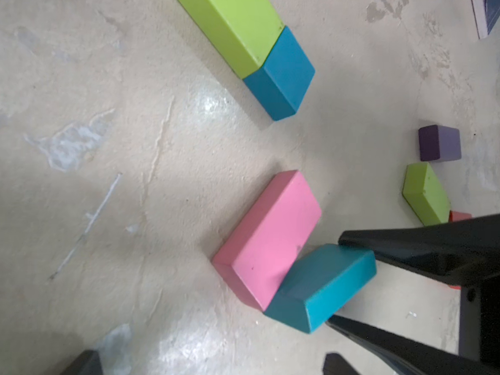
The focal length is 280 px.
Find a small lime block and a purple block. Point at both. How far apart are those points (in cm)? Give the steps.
Small lime block: at (425, 193), depth: about 22.5 cm
Purple block: at (439, 142), depth: about 24.6 cm
Offset in the image plane: about 5.1 cm
Depth offset = 24.6 - 22.5 = 2.1 cm
Total distance = sqrt(offset in the image plane^2 + depth offset^2) = sqrt(5.1^2 + 2.1^2) = 5.5 cm
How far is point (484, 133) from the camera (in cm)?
38.5
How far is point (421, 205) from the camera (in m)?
0.233
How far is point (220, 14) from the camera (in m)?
0.114
